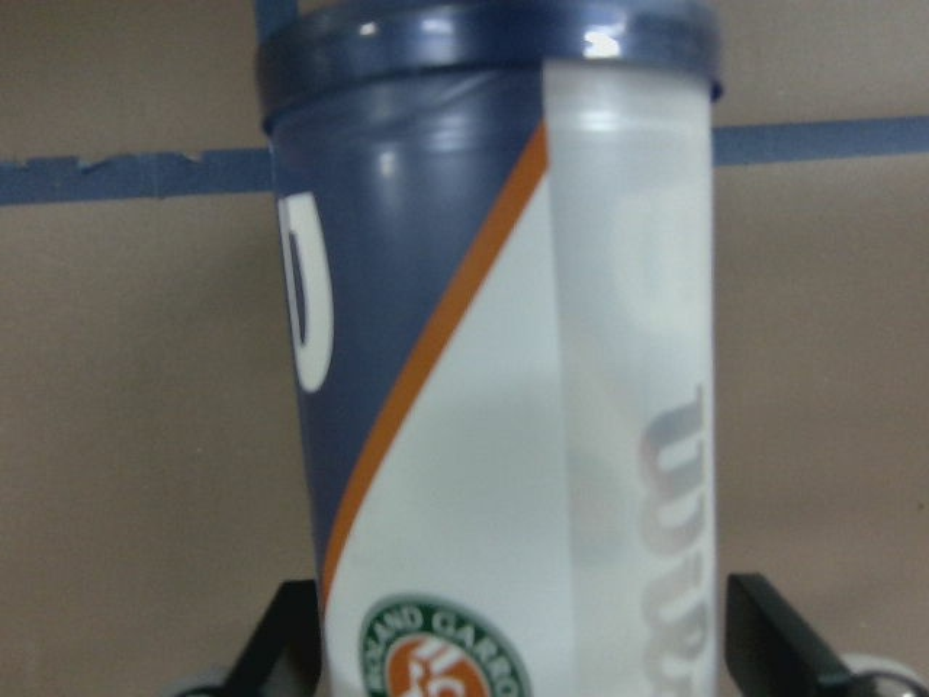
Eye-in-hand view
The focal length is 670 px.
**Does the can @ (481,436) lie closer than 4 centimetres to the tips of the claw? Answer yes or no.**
no

